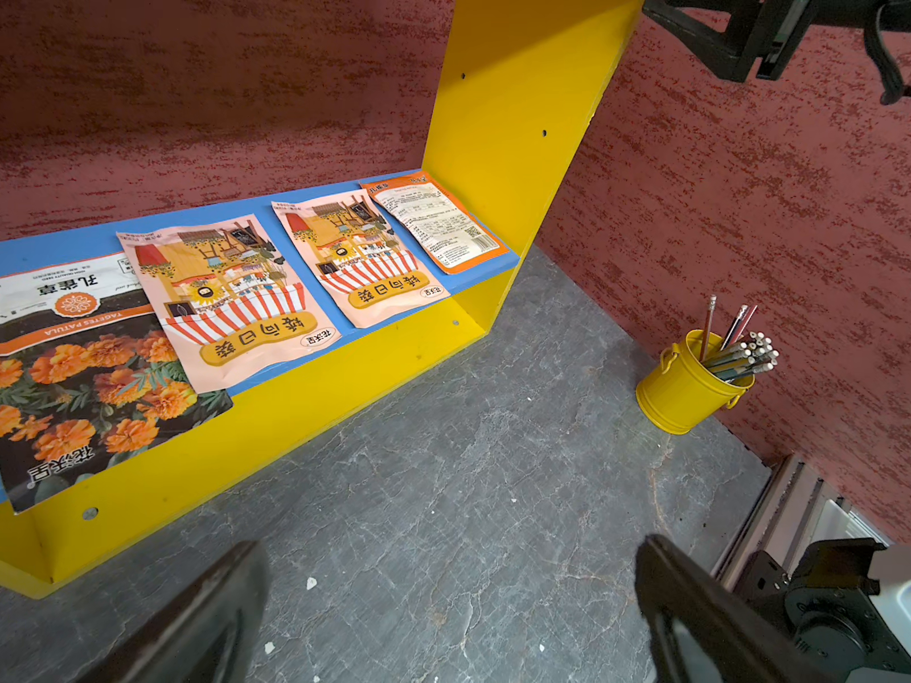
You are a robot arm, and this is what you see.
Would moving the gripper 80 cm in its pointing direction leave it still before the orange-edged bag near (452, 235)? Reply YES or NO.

NO

